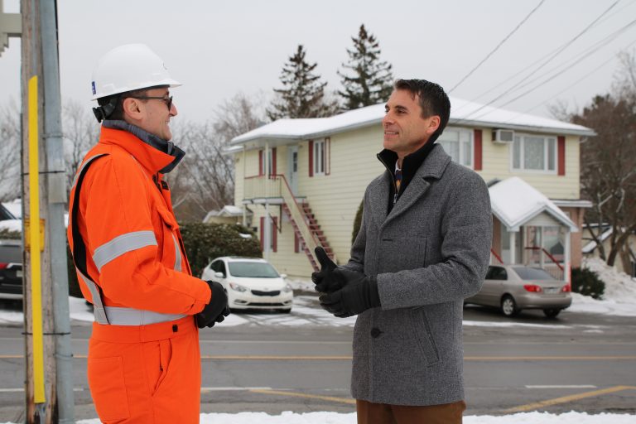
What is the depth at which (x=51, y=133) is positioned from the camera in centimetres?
534

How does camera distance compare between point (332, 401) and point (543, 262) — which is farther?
point (543, 262)

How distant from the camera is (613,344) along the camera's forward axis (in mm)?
13859

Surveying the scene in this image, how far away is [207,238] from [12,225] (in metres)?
6.37

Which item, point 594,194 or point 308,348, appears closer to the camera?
point 308,348

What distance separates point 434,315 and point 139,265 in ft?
3.99

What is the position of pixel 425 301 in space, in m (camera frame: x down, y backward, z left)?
(0.36, -2.76, -0.43)

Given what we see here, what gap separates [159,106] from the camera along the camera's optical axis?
3.01 meters

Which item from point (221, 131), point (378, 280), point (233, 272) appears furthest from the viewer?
point (221, 131)

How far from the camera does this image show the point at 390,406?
9.78 feet

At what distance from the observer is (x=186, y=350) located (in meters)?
2.85

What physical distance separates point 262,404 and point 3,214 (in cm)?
3328

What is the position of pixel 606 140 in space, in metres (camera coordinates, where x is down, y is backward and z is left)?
(-3.42, -33.03, -13.77)

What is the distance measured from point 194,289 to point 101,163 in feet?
2.01

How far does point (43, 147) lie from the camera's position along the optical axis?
5.36 metres

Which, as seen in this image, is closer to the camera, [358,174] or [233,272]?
[233,272]

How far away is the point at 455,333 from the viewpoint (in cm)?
295

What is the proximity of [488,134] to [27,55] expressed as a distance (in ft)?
73.4

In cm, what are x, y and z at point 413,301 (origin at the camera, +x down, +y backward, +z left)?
(35, -275, -38)

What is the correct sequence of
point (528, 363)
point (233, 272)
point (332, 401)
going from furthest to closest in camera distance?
point (233, 272) > point (528, 363) > point (332, 401)

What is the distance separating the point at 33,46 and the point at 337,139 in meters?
22.8

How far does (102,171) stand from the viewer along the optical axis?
8.78 ft

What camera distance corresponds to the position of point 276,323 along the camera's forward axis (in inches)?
623
